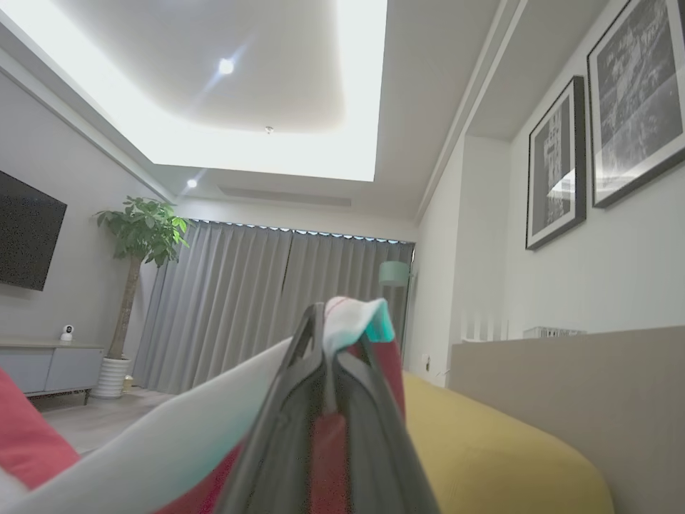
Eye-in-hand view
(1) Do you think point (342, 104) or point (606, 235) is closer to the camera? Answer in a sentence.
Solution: Point (606, 235) sits closer.
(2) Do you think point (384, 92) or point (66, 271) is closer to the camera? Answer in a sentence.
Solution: Point (384, 92) sits closer.
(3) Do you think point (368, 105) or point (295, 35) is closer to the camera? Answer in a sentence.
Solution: Point (295, 35) sits closer.
